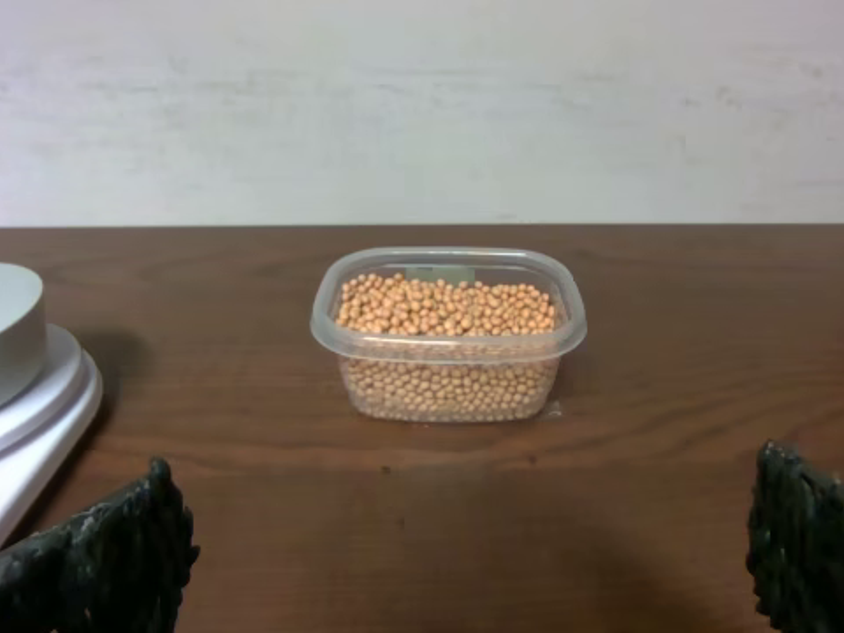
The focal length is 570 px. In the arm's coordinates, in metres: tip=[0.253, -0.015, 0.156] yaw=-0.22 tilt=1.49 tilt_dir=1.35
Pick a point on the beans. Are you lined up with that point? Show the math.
Beans: pixel (447, 308)
Going straight down, the gripper lands: below the image
Error right in the image ~ -0.008 m
Error up in the image ~ 0.264 m
Image right, in the arm's axes = (cos(yaw), sin(yaw)) = (cos(-0.22), sin(-0.22)) = (0.976, -0.218)
Image up, in the arm's axes = (-sin(yaw), cos(yaw)) = (0.218, 0.976)
Move = error right * image right + error up * image up = -0.008 * (0.976, -0.218) + 0.264 * (0.218, 0.976) = (0.050, 0.259) m
Target = tip + move = (0.253, -0.015) + (0.050, 0.259) = (0.303, 0.244) m
Length of the move = sqrt(0.050**2 + 0.259**2) = 0.264 m
Lined up (within 0.02 m)? 0.264 >= 0.02, so no
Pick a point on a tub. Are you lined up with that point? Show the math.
Tub: pixel (324, 326)
Going straight down, the gripper lands: below the image
Error right in the image ~ -0.075 m
Error up in the image ~ 0.207 m
Image right, in the arm's axes = (cos(yaw), sin(yaw)) = (cos(-0.22), sin(-0.22)) = (0.976, -0.218)
Image up, in the arm's axes = (-sin(yaw), cos(yaw)) = (0.218, 0.976)
Move = error right * image right + error up * image up = -0.075 * (0.976, -0.218) + 0.207 * (0.218, 0.976) = (-0.028, 0.218) m
Target = tip + move = (0.253, -0.015) + (-0.028, 0.218) = (0.225, 0.203) m
Length of the move = sqrt((-0.028)**2 + 0.218**2) = 0.220 m
Lined up (within 0.02 m)? 0.220 >= 0.02, so no
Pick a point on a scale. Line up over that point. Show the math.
Scale: pixel (20, 431)
Going straight down, the gripper lands: below the image
Error right in the image ~ -0.222 m
Error up in the image ~ 0.153 m
Image right, in the arm's axes = (cos(yaw), sin(yaw)) = (cos(-0.22), sin(-0.22)) = (0.976, -0.218)
Image up, in the arm's axes = (-sin(yaw), cos(yaw)) = (0.218, 0.976)
Move = error right * image right + error up * image up = -0.222 * (0.976, -0.218) + 0.153 * (0.218, 0.976) = (-0.183, 0.198) m
Target = tip + move = (0.253, -0.015) + (-0.183, 0.198) = (0.070, 0.183) m
Length of the move = sqrt((-0.183)**2 + 0.198**2) = 0.270 m
Lined up before moving (within 0.02 m)? 0.270 >= 0.02, so no
